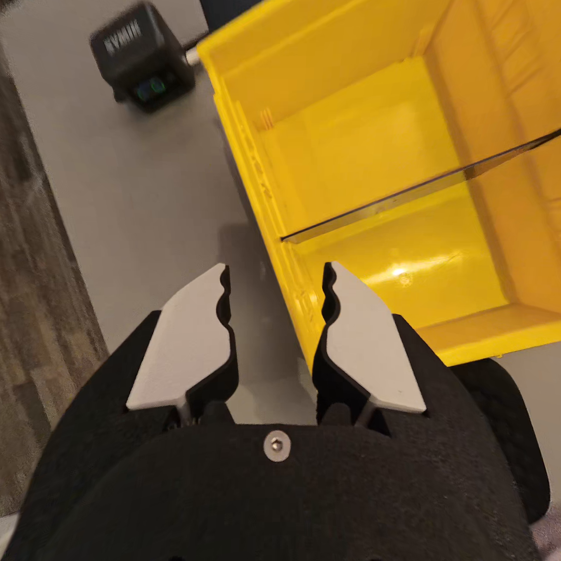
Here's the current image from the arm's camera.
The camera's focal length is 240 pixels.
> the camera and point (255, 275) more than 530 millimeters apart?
no
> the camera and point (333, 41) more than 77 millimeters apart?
yes
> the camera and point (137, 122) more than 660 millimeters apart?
no
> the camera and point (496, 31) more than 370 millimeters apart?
no
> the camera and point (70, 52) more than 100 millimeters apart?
yes
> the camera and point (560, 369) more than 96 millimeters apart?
yes
